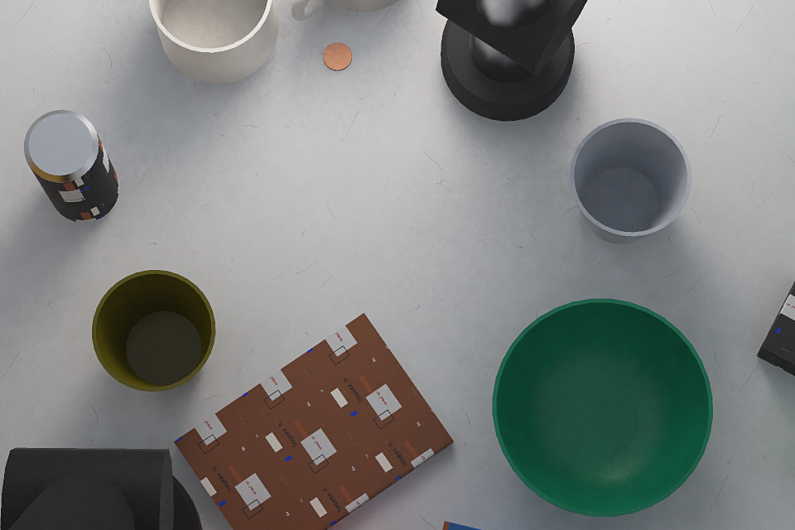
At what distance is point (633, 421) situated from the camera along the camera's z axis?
70.76 inches

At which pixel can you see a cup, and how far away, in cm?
(629,179), 183.6 cm

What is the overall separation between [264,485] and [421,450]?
0.388 ft

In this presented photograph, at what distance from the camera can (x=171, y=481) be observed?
165.5cm

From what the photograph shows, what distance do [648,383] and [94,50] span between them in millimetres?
492

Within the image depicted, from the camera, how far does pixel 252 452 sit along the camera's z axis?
1.787 metres

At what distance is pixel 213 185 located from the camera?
1841mm

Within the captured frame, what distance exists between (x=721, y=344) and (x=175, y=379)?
0.408 meters

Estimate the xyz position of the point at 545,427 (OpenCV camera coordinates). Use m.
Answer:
(0.109, 0.120, 1.795)

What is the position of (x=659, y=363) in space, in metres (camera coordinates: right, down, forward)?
(0.193, 0.073, 1.788)

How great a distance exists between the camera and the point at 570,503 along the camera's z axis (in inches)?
68.89

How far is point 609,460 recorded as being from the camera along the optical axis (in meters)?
1.791

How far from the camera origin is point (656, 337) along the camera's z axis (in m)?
1.776

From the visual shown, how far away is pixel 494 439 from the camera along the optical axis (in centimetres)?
179.9

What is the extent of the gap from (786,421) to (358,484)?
32.1cm
